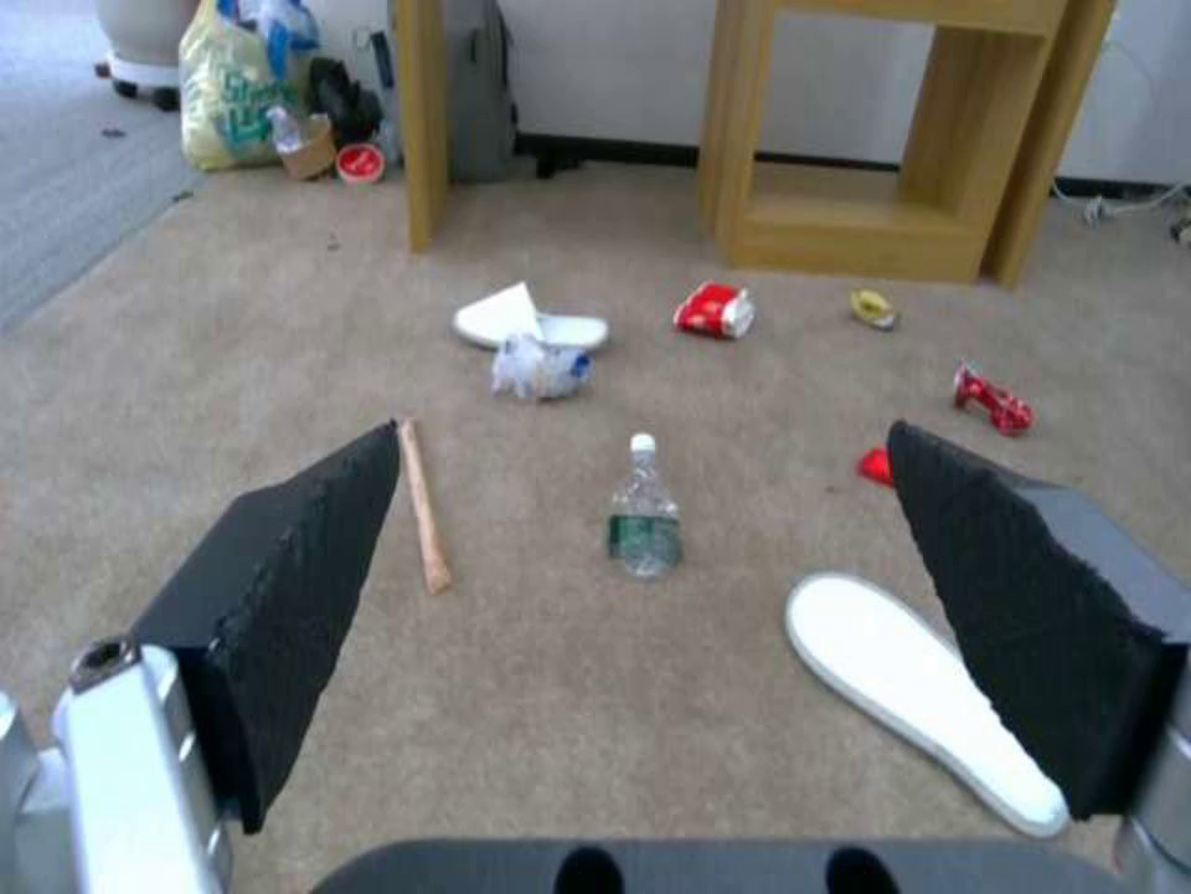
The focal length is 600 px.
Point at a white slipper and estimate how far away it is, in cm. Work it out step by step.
Location: (503, 314)
Edge pixels: (456, 314), (588, 317)
Size in the image = √((588 − 456)² + (317 − 314)²) = 132 px
Physical size ≈ 22.8 cm
Distance = focal length × physical size / size in the image = 600 × 22.8 / 132 = 103.6 cm
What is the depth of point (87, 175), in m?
1.434
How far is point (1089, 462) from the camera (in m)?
0.904
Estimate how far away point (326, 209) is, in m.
1.384
